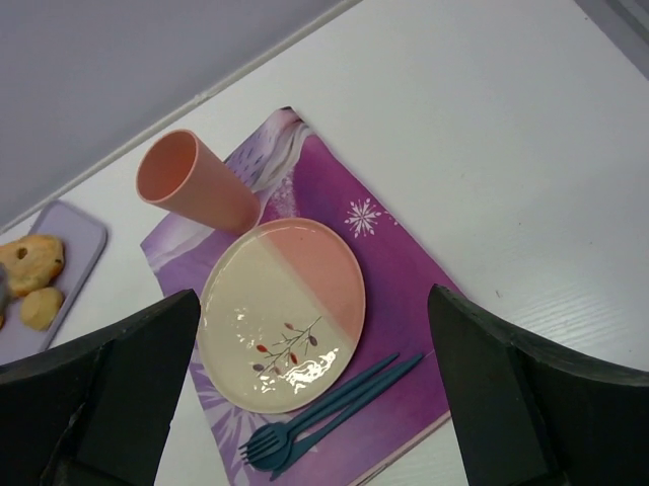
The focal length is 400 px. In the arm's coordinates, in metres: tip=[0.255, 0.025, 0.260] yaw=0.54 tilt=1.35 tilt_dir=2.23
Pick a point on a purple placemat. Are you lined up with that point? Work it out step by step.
Purple placemat: at (285, 162)
Going straight down, the gripper lands at: (448, 374)
Offset right in the picture ≈ -0.161 m
Offset up in the picture ≈ 0.264 m
Picture right, in the arm's axes = (cos(yaw), sin(yaw)) = (cos(0.54), sin(0.54)) = (0.858, 0.514)
Picture up, in the arm's axes = (-sin(yaw), cos(yaw)) = (-0.514, 0.858)
Move = offset right × picture right + offset up × picture up = -0.161 × (0.858, 0.514) + 0.264 × (-0.514, 0.858) = (-0.274, 0.144) m
New position = tip + move = (0.255, 0.025) + (-0.274, 0.144) = (-0.019, 0.169) m
Distance to move = √((-0.274)² + 0.144²) = 0.310 m
Lined up (within 0.02 m)? 0.310 ≥ 0.02, so no
